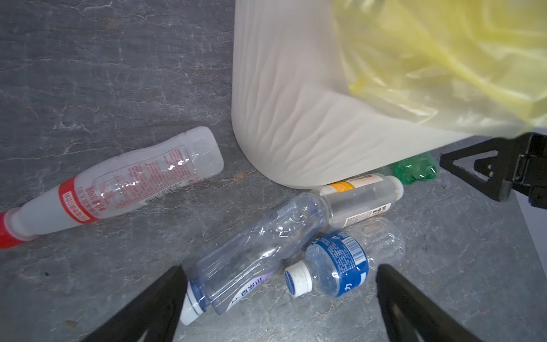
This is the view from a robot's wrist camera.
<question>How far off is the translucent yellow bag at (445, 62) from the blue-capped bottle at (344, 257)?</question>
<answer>0.206 m</answer>
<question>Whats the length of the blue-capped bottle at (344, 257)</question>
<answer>0.163 m</answer>
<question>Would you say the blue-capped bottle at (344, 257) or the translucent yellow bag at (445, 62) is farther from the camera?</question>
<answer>The blue-capped bottle</answer>
